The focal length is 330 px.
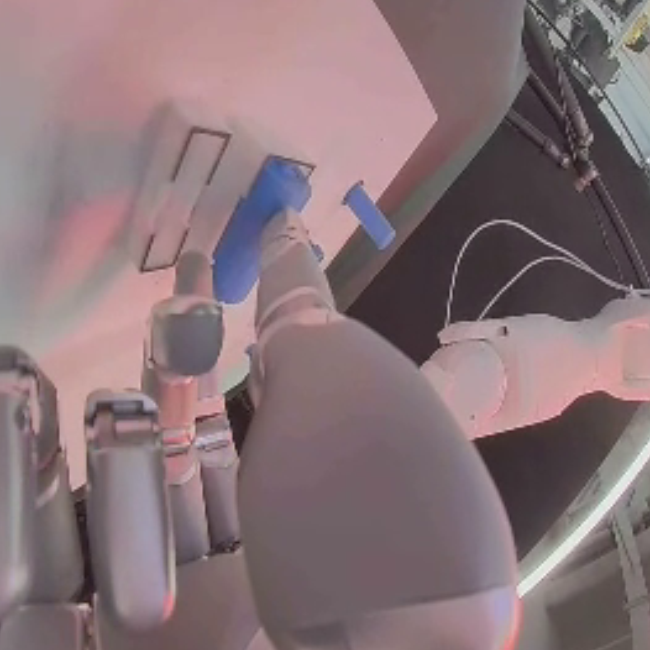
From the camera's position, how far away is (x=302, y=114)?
0.146 m

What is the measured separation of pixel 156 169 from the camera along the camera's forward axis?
0.099 metres

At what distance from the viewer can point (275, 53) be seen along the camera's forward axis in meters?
0.108

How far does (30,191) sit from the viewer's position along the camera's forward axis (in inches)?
2.63

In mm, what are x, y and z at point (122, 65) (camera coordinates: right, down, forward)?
(-51, -57, 68)

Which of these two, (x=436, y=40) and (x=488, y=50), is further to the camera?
(x=488, y=50)

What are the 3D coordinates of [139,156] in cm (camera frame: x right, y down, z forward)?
(-5.9, -4.5, 9.3)

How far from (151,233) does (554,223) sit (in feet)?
2.434

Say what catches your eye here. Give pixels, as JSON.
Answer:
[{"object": "short blue peg", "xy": [255, 228]}]

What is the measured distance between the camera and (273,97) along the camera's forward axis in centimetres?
12.3

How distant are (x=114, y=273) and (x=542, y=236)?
0.744 meters

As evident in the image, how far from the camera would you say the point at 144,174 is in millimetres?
99

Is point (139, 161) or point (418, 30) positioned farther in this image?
point (418, 30)

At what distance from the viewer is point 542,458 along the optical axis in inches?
35.66

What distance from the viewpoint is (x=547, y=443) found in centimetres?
89.9

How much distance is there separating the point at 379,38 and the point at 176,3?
0.367 feet

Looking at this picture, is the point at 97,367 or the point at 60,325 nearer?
the point at 60,325

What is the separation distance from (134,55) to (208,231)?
6.8 cm
